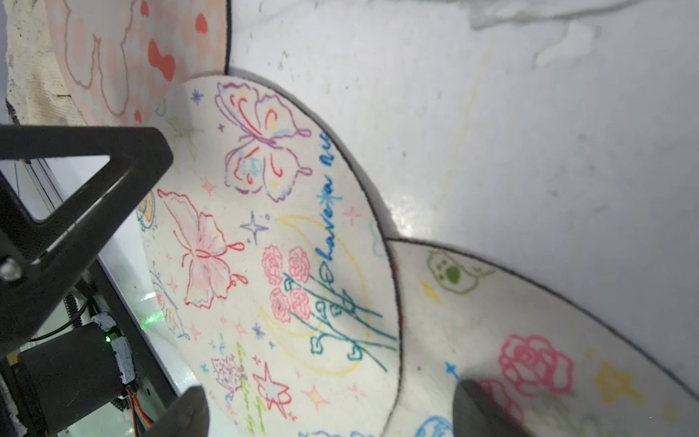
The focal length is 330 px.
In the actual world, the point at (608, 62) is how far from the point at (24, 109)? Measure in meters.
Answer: 0.395 meters.
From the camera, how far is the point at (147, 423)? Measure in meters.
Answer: 0.251 meters.
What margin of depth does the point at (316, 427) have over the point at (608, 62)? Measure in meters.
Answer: 0.076 meters.
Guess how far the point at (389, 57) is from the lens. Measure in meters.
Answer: 0.090 meters.
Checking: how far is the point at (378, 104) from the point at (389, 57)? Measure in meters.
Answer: 0.012 meters.
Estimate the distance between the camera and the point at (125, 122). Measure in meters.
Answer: 0.180 meters.
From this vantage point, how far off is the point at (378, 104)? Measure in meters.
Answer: 0.095 meters.
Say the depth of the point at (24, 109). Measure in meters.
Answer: 0.267 meters.
